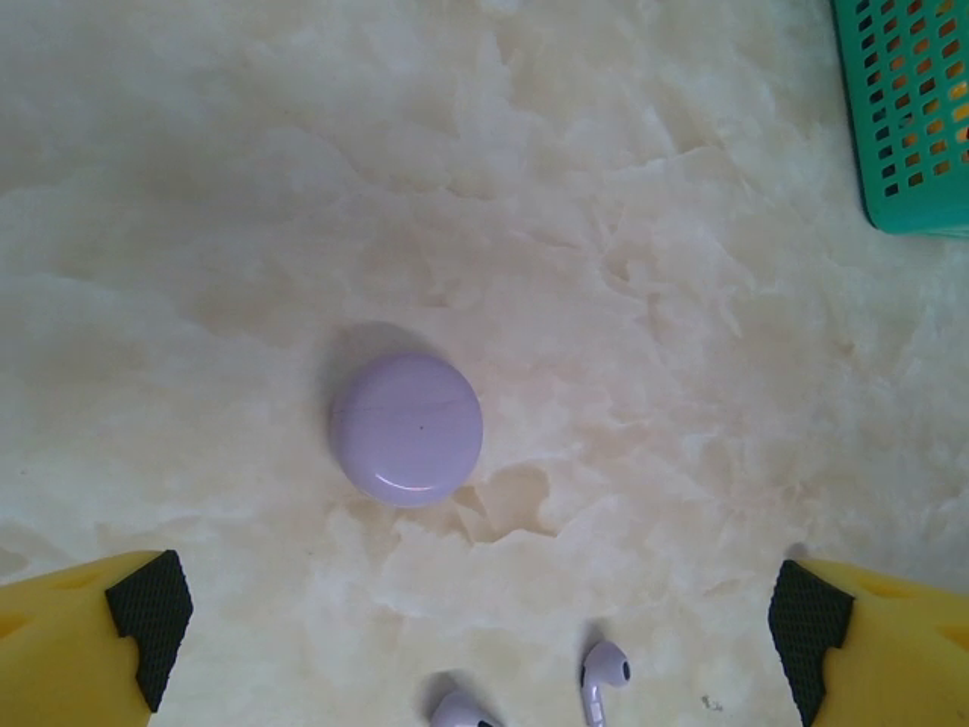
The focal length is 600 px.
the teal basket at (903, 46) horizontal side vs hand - right
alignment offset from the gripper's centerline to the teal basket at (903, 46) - right by 8.6 inches, up by 3.5 inches
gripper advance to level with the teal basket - 11.1 inches
